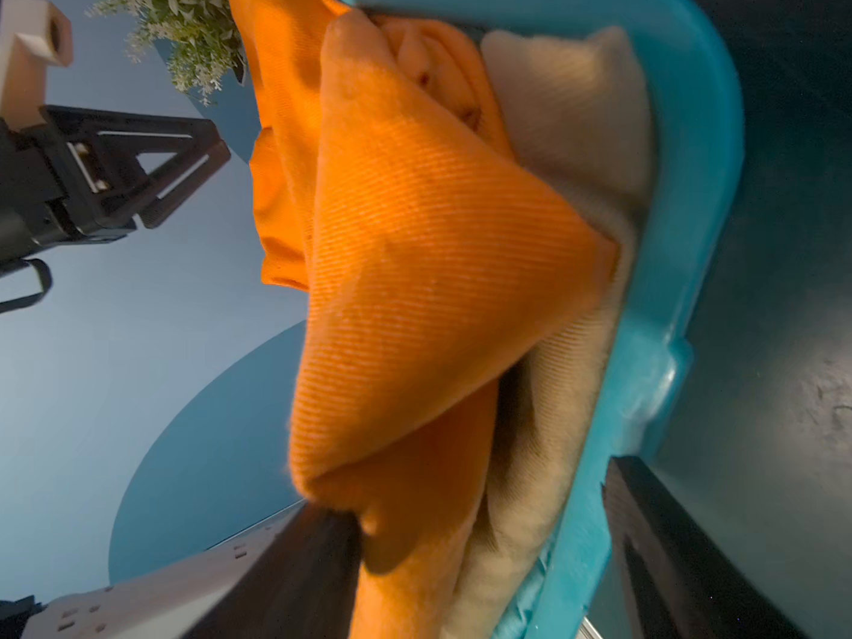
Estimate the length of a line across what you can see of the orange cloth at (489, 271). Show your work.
Real size ~ 6.8 cm
Opposite edges: (310, 295), (615, 255)
Size in pixels = sqrt((615 - 310)**2 + (295 - 255)**2) = 308 px
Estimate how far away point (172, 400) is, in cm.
58.4
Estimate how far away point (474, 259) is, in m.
0.080
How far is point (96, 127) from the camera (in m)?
0.251
